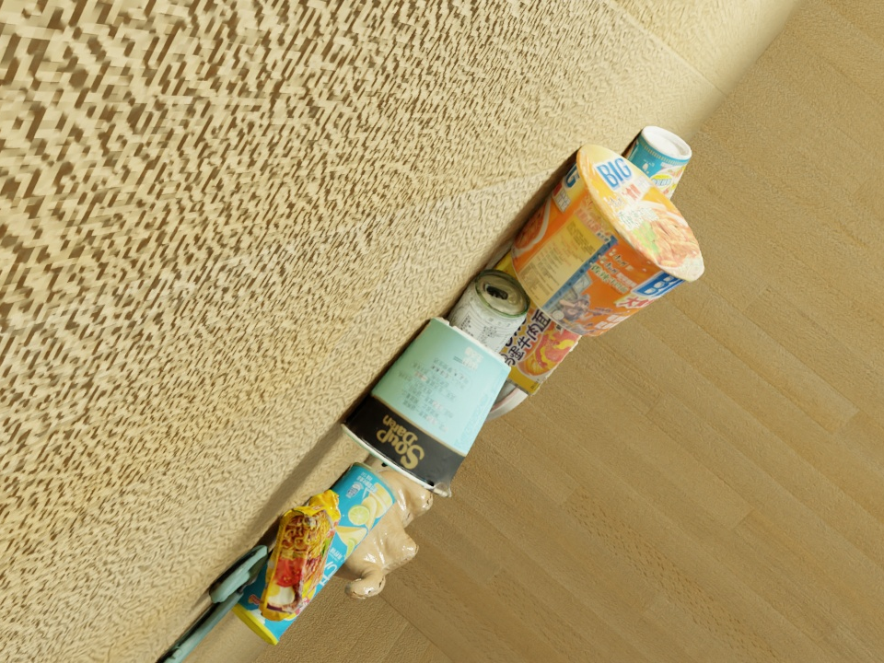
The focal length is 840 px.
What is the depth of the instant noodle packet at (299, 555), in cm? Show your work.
Opposite edges: (317, 493), (278, 620)
Actual size across the line of sight ≈ 13.2 cm
Apparent size = √((317 - 278)² + (620 - 493)²) = 133 px
Depth = focal length · actual size / apparent size = 840 · 13.2 / 133 = 83.4 cm
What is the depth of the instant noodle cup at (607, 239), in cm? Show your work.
Opposite edges: (576, 152), (700, 276)
Actual size across the line of sight ≈ 15.7 cm
Apparent size = √((700 - 576)² + (276 - 152)²) = 175 px
Depth = focal length · actual size / apparent size = 840 · 15.7 / 175 = 75.4 cm
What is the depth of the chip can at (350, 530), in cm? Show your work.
Opposite edges: (378, 476), (249, 629)
Actual size across the line of sight ≈ 22.6 cm
Apparent size = √((378 - 249)² + (629 - 476)²) = 200 px
Depth = focal length · actual size / apparent size = 840 · 22.6 / 200 = 94.9 cm
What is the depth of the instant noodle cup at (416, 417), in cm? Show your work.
Opposite edges: (470, 336), (389, 466)
Actual size across the line of sight ≈ 12.6 cm
Apparent size = √((470 - 389)² + (466 - 336)²) = 153 px
Depth = focal length · actual size / apparent size = 840 · 12.6 / 153 = 69.2 cm
